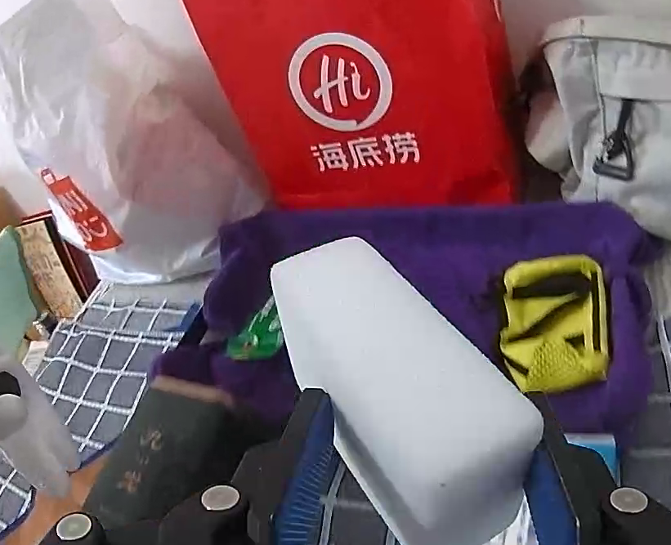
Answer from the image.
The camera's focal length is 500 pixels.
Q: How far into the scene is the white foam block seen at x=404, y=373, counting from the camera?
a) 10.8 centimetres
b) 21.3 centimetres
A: a)
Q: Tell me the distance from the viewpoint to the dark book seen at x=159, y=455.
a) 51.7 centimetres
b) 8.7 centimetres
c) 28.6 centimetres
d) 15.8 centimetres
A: c)
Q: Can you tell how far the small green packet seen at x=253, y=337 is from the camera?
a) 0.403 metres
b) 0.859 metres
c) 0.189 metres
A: a)
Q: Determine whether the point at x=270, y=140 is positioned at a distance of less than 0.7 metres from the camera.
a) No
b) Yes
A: b)
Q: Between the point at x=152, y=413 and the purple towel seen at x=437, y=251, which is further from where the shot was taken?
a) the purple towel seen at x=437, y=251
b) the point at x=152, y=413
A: a)
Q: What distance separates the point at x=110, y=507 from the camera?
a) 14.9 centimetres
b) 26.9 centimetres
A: b)
